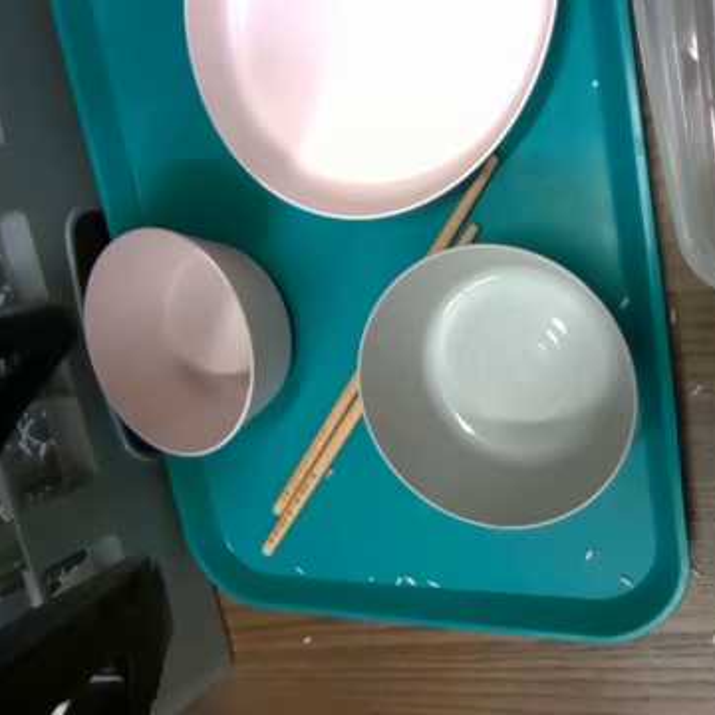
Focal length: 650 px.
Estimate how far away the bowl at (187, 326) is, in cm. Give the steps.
Real span ~ 12.0 cm
Opposite edges: (101, 253), (259, 411)
Span in the image = sqrt((259 - 101)**2 + (411 - 253)**2) = 223 px
Distance from the camera = focal length * real span / span in the image = 650 * 12.0 / 223 = 35.0 cm
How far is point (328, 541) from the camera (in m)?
0.377
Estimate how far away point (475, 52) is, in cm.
27.8
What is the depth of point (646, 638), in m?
0.312
